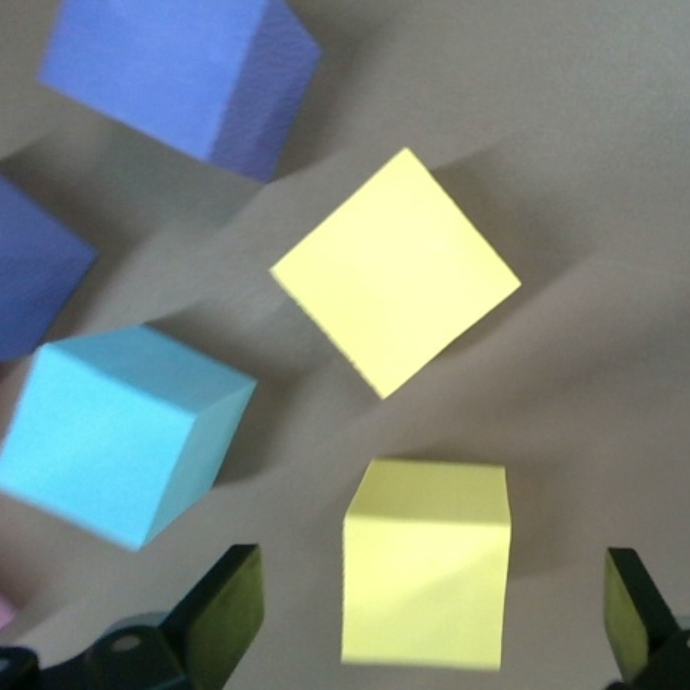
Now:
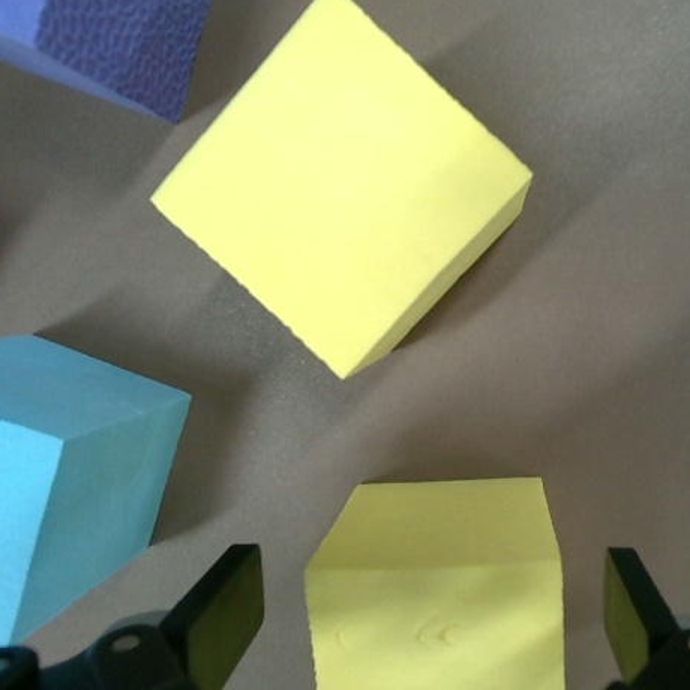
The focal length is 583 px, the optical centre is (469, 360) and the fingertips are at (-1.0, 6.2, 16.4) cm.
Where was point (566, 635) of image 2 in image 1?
[508, 582]
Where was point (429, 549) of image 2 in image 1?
[425, 511]
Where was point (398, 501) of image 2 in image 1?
[403, 473]
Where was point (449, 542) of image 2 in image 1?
[438, 507]
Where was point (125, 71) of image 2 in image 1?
[246, 159]
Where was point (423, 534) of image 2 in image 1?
[421, 500]
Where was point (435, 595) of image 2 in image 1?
[425, 541]
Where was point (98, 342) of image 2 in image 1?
[192, 335]
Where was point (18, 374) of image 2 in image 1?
[149, 361]
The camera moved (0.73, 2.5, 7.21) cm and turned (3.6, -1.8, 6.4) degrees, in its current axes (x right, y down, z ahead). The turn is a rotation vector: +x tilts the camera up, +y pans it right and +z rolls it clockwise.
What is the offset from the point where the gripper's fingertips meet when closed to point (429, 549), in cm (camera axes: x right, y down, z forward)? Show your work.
In image 1: (425, 511)
Lens distortion: small
With the camera's turn undone = (425, 511) rotated by (-3.6, 1.8, -6.4) degrees = (462, 554)
Parallax in x = 462 - 429 = 33 px
Pixels from centre = 462 - 469 = -7 px
Depth = (focal length × move right - pixels from centre × move ahead) / parallax = (583 × 0.73 - (-7) × 7.21) / 33 = (425.59 - (-50.47)) / 33 = 476.06 / 33 = 14.4 cm
Right of the camera = (x - centre x) × depth / focal length = (429 - 469) × 14.4 / 583 = -1.0 cm
Down from the camera = (y - centre y) × depth / focal length = (549 - 360) × 14.4 / 583 = 4.7 cm
From the fingertips = (right, down, depth) - fingertips = (-1.0, 4.7, 14.4) - (-1.0, 6.2, 16.4) = (0.0, -1.5, -2.0) cm
Would the fingertips close on that exact spot? maybe
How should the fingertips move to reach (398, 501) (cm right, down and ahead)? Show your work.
In image 1: (403, 473)
Lens distortion: small
With the camera's turn undone = (403, 473) rotated by (-3.6, 1.8, -6.4) degrees = (436, 517)
Parallax in x = 436 - 398 = 38 px
Pixels from centre = 436 - 469 = -33 px
Depth = (focal length × move right - pixels from centre × move ahead) / parallax = (583 × 0.73 - (-33) × 7.21) / 38 = (425.59 - (-237.93)) / 38 = 663.52 / 38 = 17.5 cm
Right of the camera = (x - centre x) × depth / focal length = (398 - 469) × 17.5 / 583 = -2.1 cm
Down from the camera = (y - centre y) × depth / focal length = (501 - 360) × 17.5 / 583 = 4.2 cm
From the fingertips = (right, down, depth) - fingertips = (-2.1, 4.2, 17.5) - (-1.0, 6.2, 16.4) = (-1.1, -2.0, 1.1) cm
Would the fingertips close on that exact spot? no
